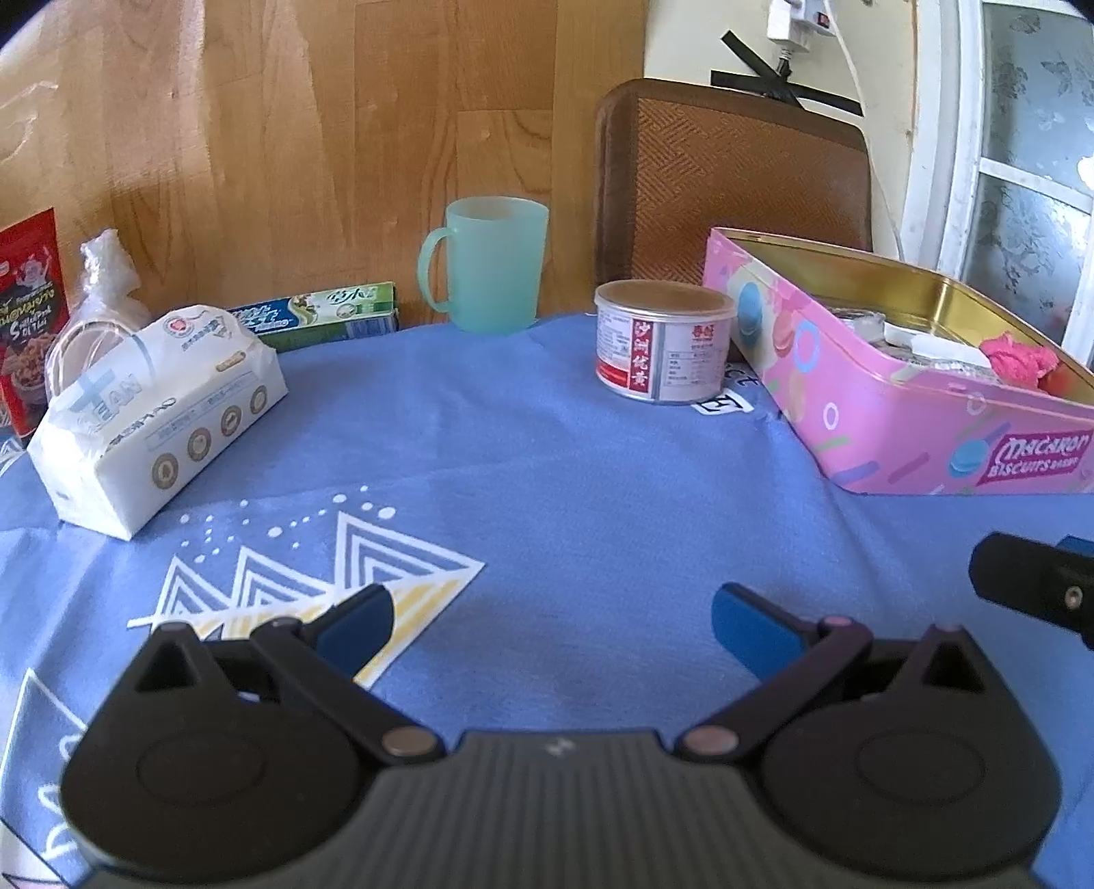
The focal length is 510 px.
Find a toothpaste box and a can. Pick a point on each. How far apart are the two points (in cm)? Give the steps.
Toothpaste box: at (347, 313), depth: about 38.2 cm
Can: at (662, 334), depth: about 26.8 cm
Offset across the image: about 23.8 cm
Depth offset = 38.2 - 26.8 = 11.4 cm
Total distance = sqrt(offset across the image^2 + depth offset^2) = sqrt(23.8^2 + 11.4^2) = 26.4 cm
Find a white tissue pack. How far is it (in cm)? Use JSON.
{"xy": [145, 418], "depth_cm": 19.2}
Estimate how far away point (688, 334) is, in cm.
26.7
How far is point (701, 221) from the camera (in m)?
0.452
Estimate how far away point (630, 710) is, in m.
0.139
